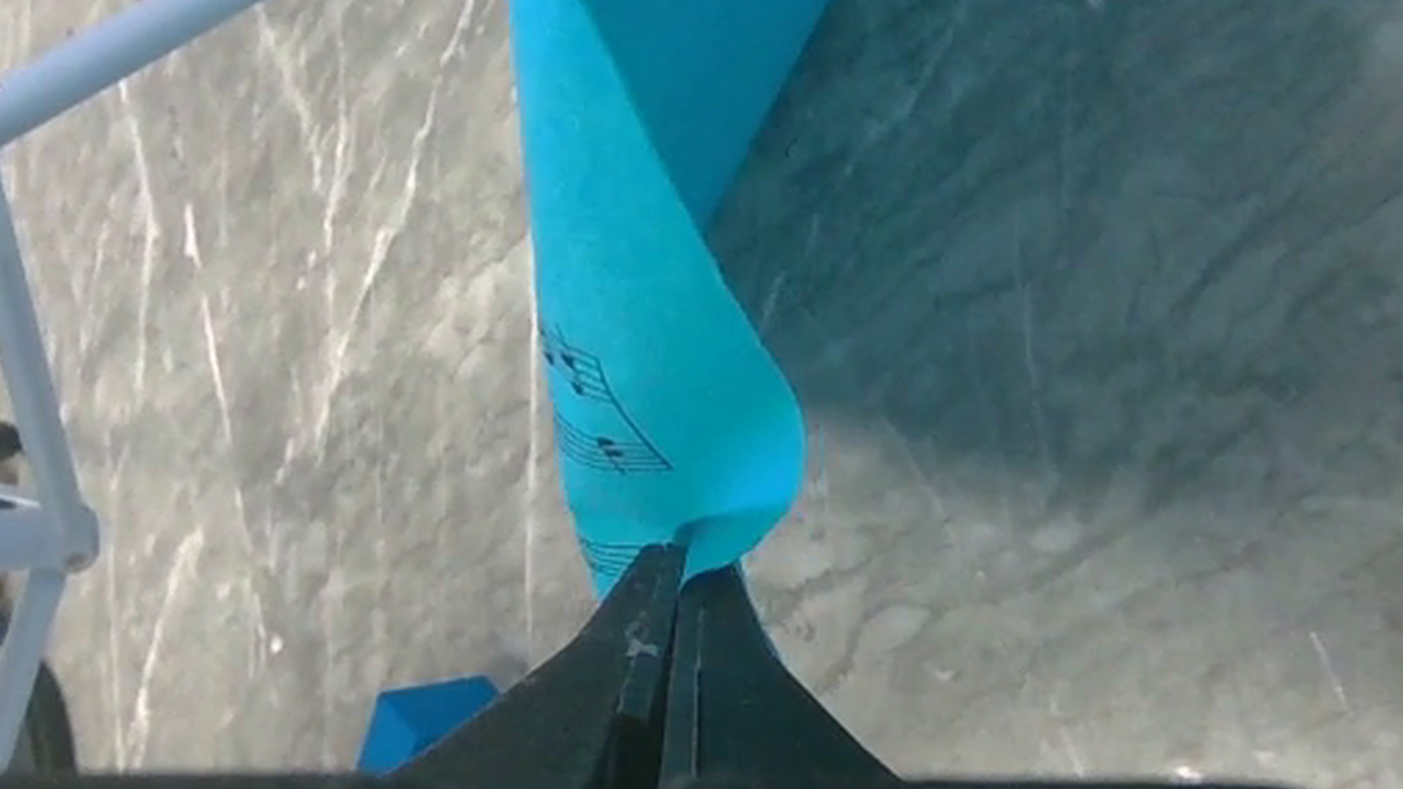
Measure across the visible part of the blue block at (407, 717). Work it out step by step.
Real span ≈ 3.2 cm
Endpoints: (363, 748), (471, 675)
Span in the image = √((471 − 363)² + (748 − 675)²) = 130 px
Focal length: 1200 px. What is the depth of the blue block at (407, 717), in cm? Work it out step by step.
Depth = focal length × real span ÷ span in the image = 1200 × 3.2 ÷ 130 = 29.5 cm
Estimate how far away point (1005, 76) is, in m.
0.218
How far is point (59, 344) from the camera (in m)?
0.554
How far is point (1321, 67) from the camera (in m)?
0.181
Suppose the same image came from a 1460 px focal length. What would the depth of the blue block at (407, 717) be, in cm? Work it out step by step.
Depth = focal length × real span ÷ span in the image = 1460 × 3.2 ÷ 130 = 35.9 cm
